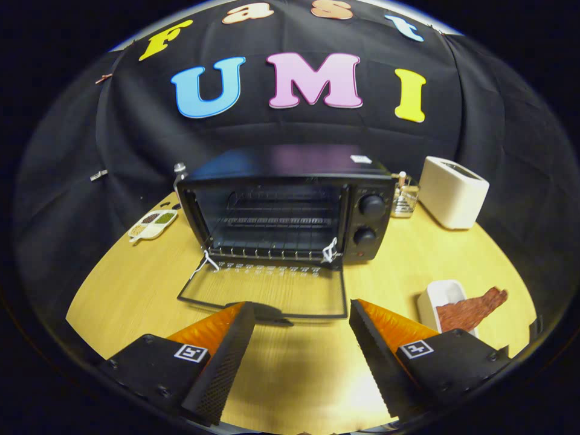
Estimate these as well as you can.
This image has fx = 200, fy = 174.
small white dish (x, y): <441, 296>
pixel <438, 180> → pixel <418, 228> length: 169 mm
